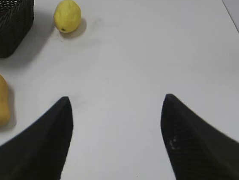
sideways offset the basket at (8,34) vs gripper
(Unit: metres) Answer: left: 0.198 metres
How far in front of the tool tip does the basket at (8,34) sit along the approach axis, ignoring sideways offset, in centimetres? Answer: ~28.9 centimetres
